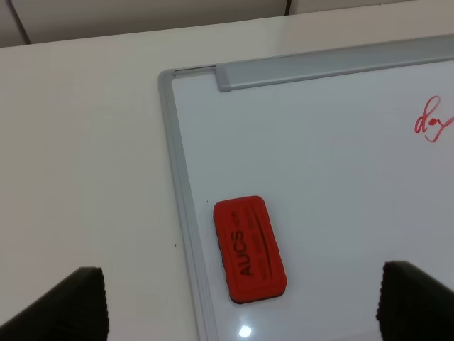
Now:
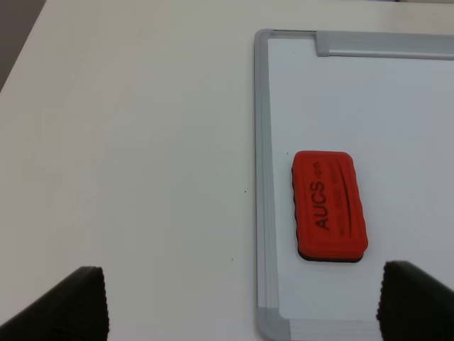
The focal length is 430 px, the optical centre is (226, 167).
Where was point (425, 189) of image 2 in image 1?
[328, 213]
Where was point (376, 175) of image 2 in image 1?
[286, 208]
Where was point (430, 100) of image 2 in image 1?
[323, 122]
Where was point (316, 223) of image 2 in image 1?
[241, 272]
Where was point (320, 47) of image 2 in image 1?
[222, 83]
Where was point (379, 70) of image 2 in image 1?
[276, 98]
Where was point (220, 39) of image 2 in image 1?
[125, 87]
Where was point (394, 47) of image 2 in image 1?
[287, 72]
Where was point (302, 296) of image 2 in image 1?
[239, 340]
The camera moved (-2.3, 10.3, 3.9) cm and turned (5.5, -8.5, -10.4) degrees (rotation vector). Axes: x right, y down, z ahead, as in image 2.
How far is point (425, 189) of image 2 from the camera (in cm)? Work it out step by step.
Match in image 1: (328, 213)
Lens distortion: small
With the camera's turn undone = (328, 213) rotated by (-5.5, 8.5, 10.4) degrees = (386, 283)
Shift in y = 283 - 189 = 94 px
Pixels from centre = 283 - 167 = 116 px
Depth = (focal length * move down - pixels from centre * move ahead) / shift = (430 * 10.3 - 116 * 3.9) / 94 = (4429 - 452.4) / 94 = 3976.6 / 94 = 42.3 cm
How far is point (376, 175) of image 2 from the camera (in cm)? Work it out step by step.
Match in image 1: (286, 208)
Lens distortion: small
With the camera's turn undone = (286, 208) rotated by (-5.5, 8.5, 10.4) degrees = (341, 269)
Shift in y = 269 - 175 = 94 px
Pixels from centre = 269 - 167 = 102 px
Depth = (focal length * move down - pixels from centre * move ahead) / shift = (430 * 10.3 - 102 * 3.9) / 94 = (4429 - 397.8) / 94 = 4031.2 / 94 = 42.9 cm
